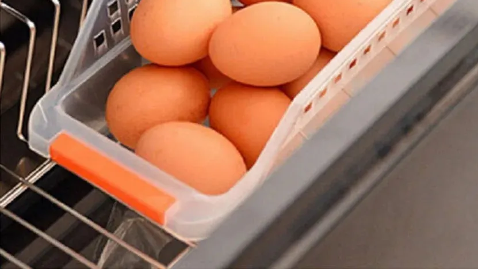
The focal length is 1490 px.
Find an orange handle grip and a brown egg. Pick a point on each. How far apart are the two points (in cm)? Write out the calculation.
Orange handle grip: pixel (111, 177), depth ~ 70.6 cm
Brown egg: pixel (265, 44), depth ~ 74.2 cm
Offset in the image plane ~ 9.5 cm
Depth offset = 74.2 - 70.6 = 3.6 cm
Total distance = sqrt(offset in the image plane**2 + depth offset**2) = sqrt(9.5**2 + 3.6**2) = 10.2 cm
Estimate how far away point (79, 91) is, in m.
0.80
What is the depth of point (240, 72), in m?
0.75
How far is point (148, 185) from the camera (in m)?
0.70
